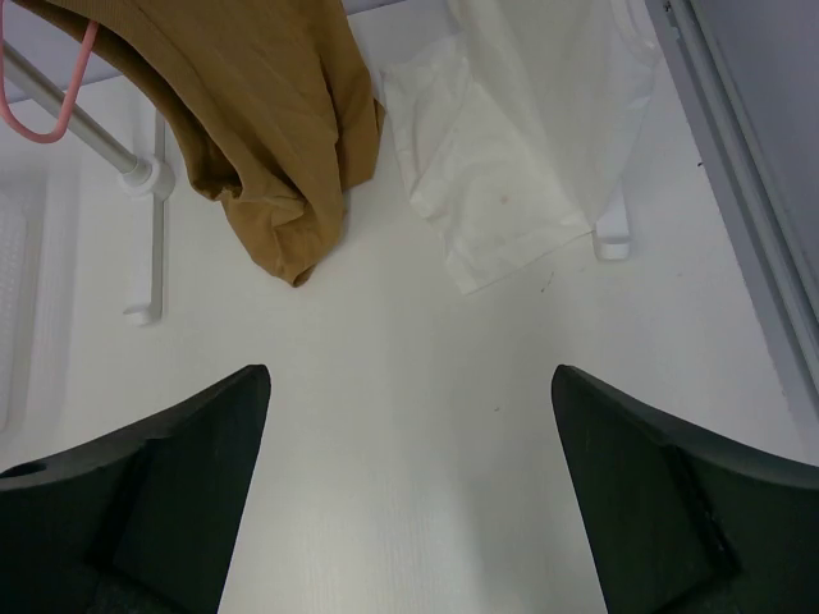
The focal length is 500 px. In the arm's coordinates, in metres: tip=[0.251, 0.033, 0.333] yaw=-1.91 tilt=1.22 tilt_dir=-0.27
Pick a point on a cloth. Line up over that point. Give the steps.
Cloth: at (260, 86)
Spot straight below the gripper: (483, 451)
Offset right in the image: about -0.141 m
Offset up in the image: about 0.257 m
Image right, in the arm's axes = (cos(yaw), sin(yaw)) = (cos(-1.91), sin(-1.91)) = (-0.333, -0.943)
Image up, in the arm's axes = (-sin(yaw), cos(yaw)) = (0.943, -0.333)
Move = offset right * image right + offset up * image up = -0.141 * (-0.333, -0.943) + 0.257 * (0.943, -0.333) = (0.289, 0.047) m
Target = tip + move = (0.251, 0.033) + (0.289, 0.047) = (0.540, 0.080) m
Length of the move = sqrt(0.289^2 + 0.047^2) = 0.293 m
Lined up to begin with (within 0.02 m)? 0.293 >= 0.02, so no
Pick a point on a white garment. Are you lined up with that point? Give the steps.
White garment: at (516, 114)
Spot straight below the gripper: (483, 451)
Offset right in the image: about 0.053 m
Offset up in the image: about 0.330 m
Image right, in the arm's axes = (cos(yaw), sin(yaw)) = (cos(-1.91), sin(-1.91)) = (-0.333, -0.943)
Image up, in the arm's axes = (-sin(yaw), cos(yaw)) = (0.943, -0.333)
Move = offset right * image right + offset up * image up = 0.053 * (-0.333, -0.943) + 0.330 * (0.943, -0.333) = (0.294, -0.160) m
Target = tip + move = (0.251, 0.033) + (0.294, -0.160) = (0.545, -0.127) m
Length of the move = sqrt(0.294^2 + (-0.160)^2) = 0.335 m
Lined up (within 0.02 m)? 0.335 >= 0.02, so no
